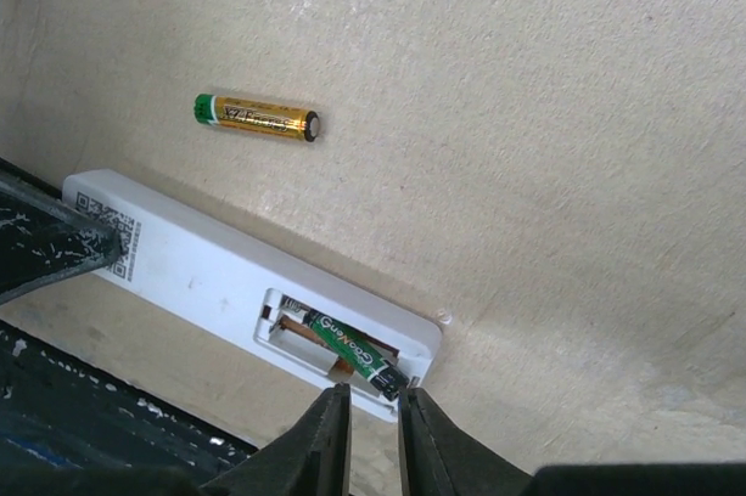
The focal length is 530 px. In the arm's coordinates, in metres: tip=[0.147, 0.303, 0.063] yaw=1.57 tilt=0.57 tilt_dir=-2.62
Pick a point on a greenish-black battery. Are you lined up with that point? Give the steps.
Greenish-black battery: at (338, 334)
Spot straight below the gripper: (404, 349)
Offset right in the picture ≈ -0.022 m
Offset up in the picture ≈ 0.003 m
Picture right, in the arm's axes = (cos(yaw), sin(yaw)) = (cos(1.57), sin(1.57)) = (0.001, 1.000)
Picture up, in the arm's axes = (-sin(yaw), cos(yaw)) = (-1.000, 0.001)
Move = offset right × picture right + offset up × picture up = -0.022 × (0.001, 1.000) + 0.003 × (-1.000, 0.001) = (-0.003, -0.022) m
Target = tip + move = (0.147, 0.303) + (-0.003, -0.022) = (0.144, 0.281) m
Distance to move = √((-0.003)² + (-0.022)²) = 0.022 m
Lined up (within 0.02 m)? 0.022 ≥ 0.02, so no
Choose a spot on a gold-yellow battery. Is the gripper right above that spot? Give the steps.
Gold-yellow battery: at (267, 118)
Spot straight below the gripper: (404, 349)
Offset right in the picture ≈ -0.049 m
Offset up in the picture ≈ 0.073 m
Picture right, in the arm's axes = (cos(yaw), sin(yaw)) = (cos(1.57), sin(1.57)) = (0.001, 1.000)
Picture up, in the arm's axes = (-sin(yaw), cos(yaw)) = (-1.000, 0.001)
Move = offset right × picture right + offset up × picture up = -0.049 × (0.001, 1.000) + 0.073 × (-1.000, 0.001) = (-0.073, -0.049) m
Target = tip + move = (0.147, 0.303) + (-0.073, -0.049) = (0.074, 0.254) m
Distance to move = √((-0.073)² + (-0.049)²) = 0.088 m
Lined up (within 0.02 m)? 0.088 ≥ 0.02, so no
